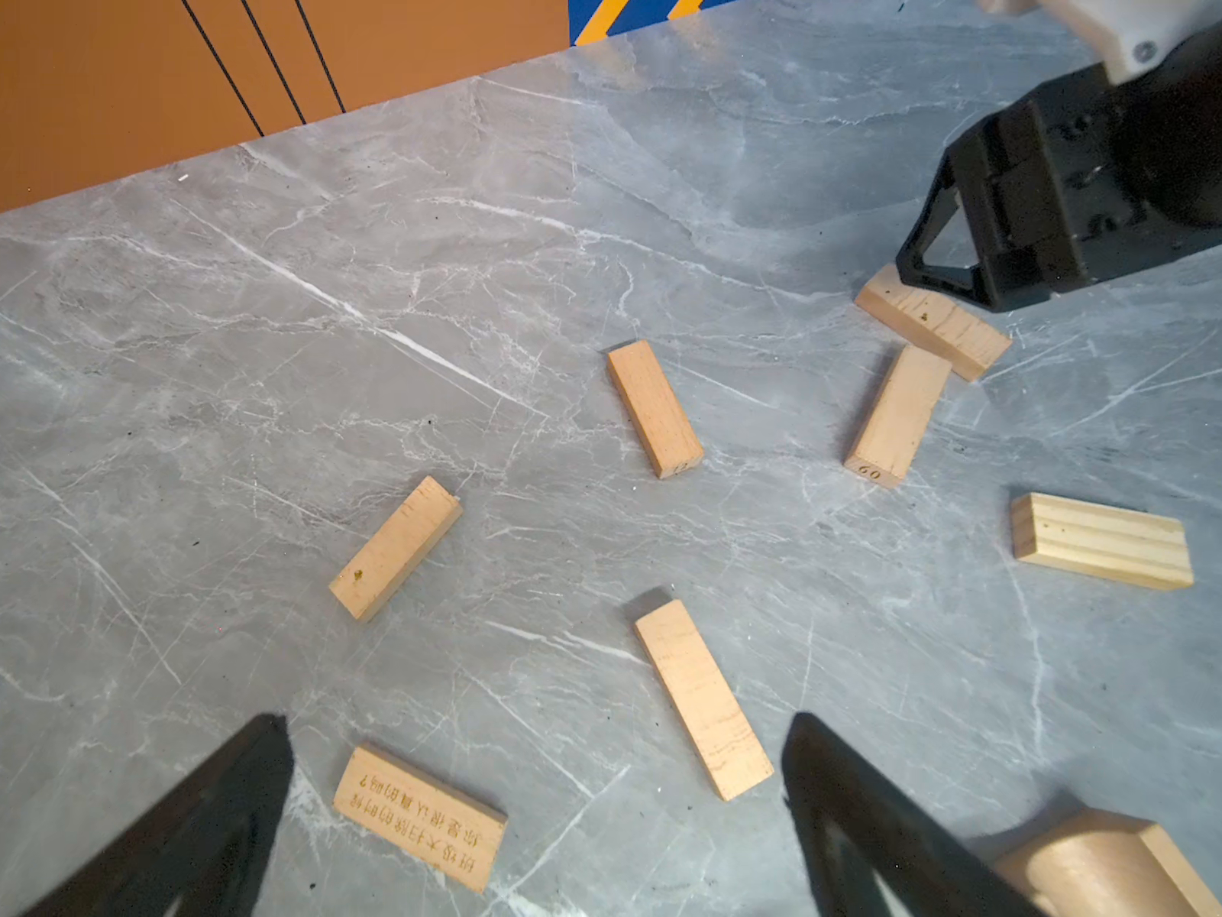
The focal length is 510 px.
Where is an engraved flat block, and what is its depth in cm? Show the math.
Pixel: (418, 818)
Opposite edges: (343, 774), (496, 856)
Span in the image = √((496 − 343)² + (856 − 774)²) = 174 px
Actual span ≈ 7.5 cm
Depth = focal length × actual span ÷ span in the image = 510 × 7.5 ÷ 174 = 22.0 cm
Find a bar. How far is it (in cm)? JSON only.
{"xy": [703, 698], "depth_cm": 22.8}
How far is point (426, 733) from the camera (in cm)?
24.8
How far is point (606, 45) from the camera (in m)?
0.443
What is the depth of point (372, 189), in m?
0.404
